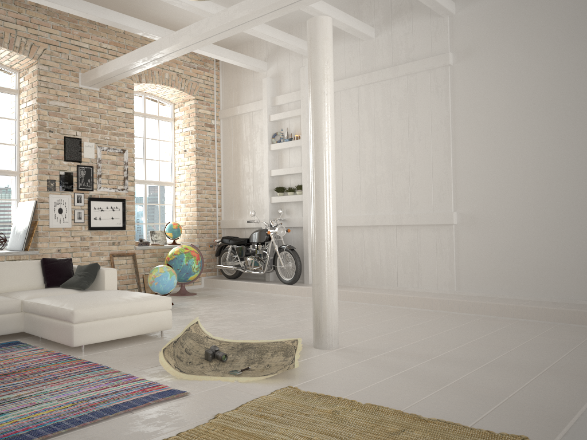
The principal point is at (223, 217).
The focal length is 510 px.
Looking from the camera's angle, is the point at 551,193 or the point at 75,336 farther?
the point at 551,193

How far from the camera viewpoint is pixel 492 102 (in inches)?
268

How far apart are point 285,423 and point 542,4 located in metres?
6.35

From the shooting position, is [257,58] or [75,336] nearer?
[75,336]

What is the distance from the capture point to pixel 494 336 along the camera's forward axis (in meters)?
5.16

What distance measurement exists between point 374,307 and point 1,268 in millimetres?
4914

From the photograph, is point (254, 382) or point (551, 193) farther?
point (551, 193)

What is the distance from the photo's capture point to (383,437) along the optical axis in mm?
2692

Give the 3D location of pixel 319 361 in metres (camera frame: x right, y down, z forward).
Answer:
(0.81, 1.21, 4.30)

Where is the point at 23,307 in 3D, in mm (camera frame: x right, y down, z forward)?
(-2085, 948, 5346)

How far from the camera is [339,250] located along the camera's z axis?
27.8 feet

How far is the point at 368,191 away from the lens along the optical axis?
8.09 meters

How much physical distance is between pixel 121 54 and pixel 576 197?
7.06 m

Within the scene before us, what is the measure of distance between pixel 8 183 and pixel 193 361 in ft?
17.3

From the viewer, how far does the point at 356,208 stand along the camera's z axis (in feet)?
27.1

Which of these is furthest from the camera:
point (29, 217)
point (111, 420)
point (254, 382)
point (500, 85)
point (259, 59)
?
point (259, 59)

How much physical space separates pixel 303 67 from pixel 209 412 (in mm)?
6984

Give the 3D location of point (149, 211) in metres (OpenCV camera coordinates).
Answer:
(-1.44, -0.12, 10.00)

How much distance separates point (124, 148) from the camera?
8815 millimetres

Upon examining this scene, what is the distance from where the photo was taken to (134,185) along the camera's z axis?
29.3 feet

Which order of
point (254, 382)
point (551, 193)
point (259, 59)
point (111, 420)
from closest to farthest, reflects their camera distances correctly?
1. point (111, 420)
2. point (254, 382)
3. point (551, 193)
4. point (259, 59)

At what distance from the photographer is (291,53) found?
9210 millimetres

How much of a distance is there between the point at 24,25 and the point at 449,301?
7170 millimetres
